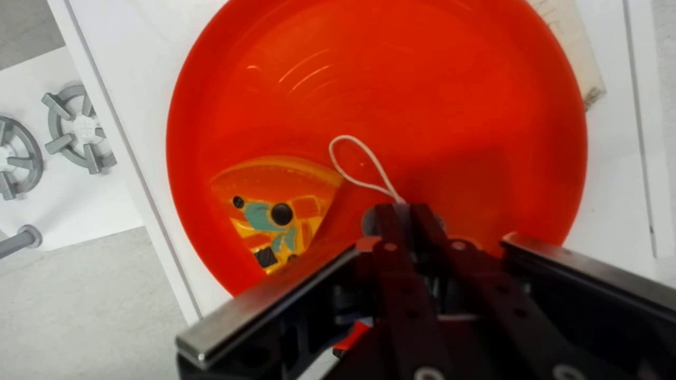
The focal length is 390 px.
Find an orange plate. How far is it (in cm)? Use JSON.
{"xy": [435, 77], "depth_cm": 17.3}
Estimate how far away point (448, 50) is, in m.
0.168
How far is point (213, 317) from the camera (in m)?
0.094
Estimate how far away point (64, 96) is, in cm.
61.1
